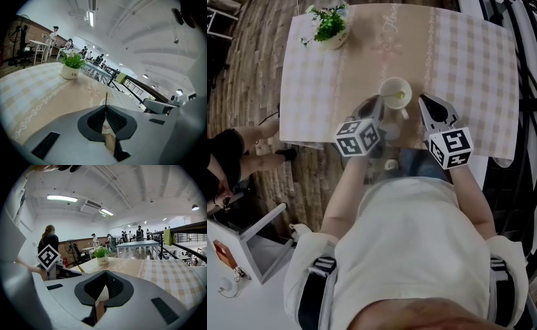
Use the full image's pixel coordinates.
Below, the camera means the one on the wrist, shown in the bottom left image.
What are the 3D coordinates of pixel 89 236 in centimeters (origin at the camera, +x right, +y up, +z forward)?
(-103.8, 72.6, 306.3)

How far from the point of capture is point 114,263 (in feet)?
1.381

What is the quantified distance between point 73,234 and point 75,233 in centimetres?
16.5

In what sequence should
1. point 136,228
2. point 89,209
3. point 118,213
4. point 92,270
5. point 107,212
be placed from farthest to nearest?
point 136,228
point 118,213
point 107,212
point 89,209
point 92,270

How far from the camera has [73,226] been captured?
7.569 ft

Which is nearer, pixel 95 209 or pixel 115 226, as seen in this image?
pixel 95 209

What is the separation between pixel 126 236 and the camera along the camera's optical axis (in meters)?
4.006

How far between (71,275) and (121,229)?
5.309 meters

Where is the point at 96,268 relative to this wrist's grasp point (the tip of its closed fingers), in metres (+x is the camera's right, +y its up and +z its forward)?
(-0.070, -0.132, 0.303)

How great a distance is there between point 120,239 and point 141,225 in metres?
2.574

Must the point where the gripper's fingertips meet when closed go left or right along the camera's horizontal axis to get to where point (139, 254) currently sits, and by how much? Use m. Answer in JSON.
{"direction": "right", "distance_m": 1.644}

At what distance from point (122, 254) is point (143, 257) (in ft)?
3.565

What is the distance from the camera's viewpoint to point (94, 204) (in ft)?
5.458

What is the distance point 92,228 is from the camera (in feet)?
10.585

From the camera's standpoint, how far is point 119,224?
3662 mm

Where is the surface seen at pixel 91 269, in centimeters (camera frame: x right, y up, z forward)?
(-12.0, -19.4, 39.2)

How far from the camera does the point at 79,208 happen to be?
1.992 m

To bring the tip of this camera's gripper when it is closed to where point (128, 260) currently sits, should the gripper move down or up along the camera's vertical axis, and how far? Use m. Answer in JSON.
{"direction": "down", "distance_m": 0.072}

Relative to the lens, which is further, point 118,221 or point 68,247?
point 118,221

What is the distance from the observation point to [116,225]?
3.821m

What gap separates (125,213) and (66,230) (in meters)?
4.017

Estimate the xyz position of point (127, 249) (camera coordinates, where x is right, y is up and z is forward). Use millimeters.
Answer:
(1618, -139, 3321)

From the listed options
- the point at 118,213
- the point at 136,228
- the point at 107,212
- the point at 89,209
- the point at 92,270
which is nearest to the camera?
the point at 92,270

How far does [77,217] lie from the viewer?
2.402 m

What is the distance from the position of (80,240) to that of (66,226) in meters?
1.102

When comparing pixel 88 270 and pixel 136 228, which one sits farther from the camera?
pixel 136 228

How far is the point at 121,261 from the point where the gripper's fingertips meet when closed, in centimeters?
37.6
